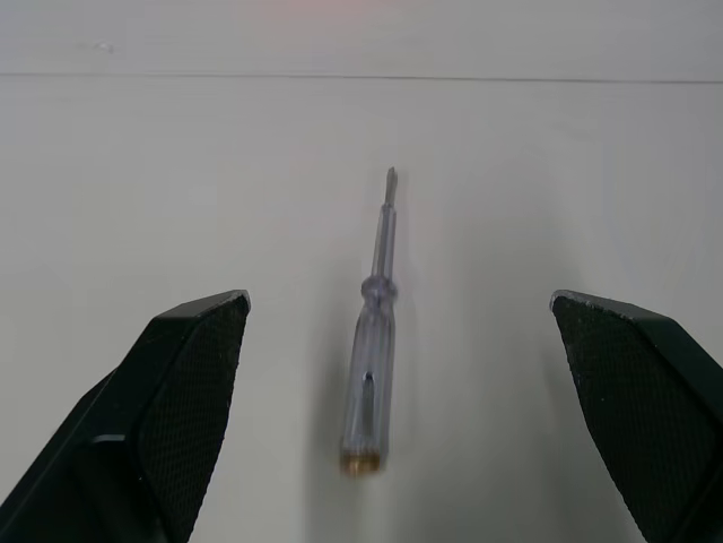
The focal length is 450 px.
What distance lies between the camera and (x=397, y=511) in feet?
0.412

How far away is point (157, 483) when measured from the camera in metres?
0.060

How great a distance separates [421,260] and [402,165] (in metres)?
0.053

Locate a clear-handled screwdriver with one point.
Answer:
(373, 339)

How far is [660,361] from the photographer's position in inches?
2.62

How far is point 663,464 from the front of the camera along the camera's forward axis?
2.57 inches

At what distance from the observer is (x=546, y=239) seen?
0.184m

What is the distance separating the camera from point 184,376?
68mm

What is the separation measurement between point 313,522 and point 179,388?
0.255 feet

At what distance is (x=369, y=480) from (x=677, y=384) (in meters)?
0.092

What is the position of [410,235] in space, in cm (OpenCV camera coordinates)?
(1.7, -1.3, 18.1)

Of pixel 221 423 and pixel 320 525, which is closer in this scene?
pixel 221 423

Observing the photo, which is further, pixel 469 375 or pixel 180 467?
pixel 469 375

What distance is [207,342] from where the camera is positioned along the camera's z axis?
77 millimetres

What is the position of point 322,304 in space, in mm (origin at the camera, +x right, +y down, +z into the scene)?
(-17, 13, 161)

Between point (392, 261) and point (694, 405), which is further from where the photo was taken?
point (392, 261)

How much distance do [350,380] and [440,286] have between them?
0.163ft

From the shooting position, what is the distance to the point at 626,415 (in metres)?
0.074
